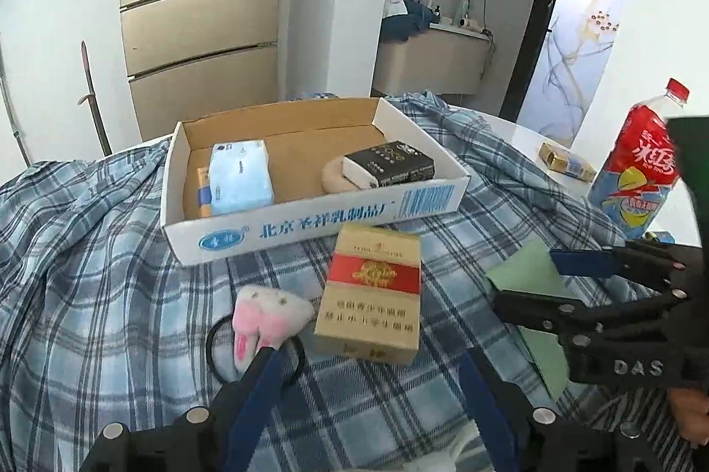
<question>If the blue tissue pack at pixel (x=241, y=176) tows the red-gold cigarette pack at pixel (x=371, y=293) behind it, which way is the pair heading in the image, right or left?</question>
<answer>Left</answer>
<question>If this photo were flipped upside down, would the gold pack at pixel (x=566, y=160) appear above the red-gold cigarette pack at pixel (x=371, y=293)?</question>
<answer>No</answer>
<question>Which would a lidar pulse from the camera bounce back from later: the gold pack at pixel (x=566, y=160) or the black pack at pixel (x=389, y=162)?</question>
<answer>The gold pack</answer>
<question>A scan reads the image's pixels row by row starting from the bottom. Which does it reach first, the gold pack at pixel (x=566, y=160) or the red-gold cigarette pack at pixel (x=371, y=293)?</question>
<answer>The red-gold cigarette pack</answer>
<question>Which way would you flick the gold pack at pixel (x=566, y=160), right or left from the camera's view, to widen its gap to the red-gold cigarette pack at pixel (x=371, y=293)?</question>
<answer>Right</answer>
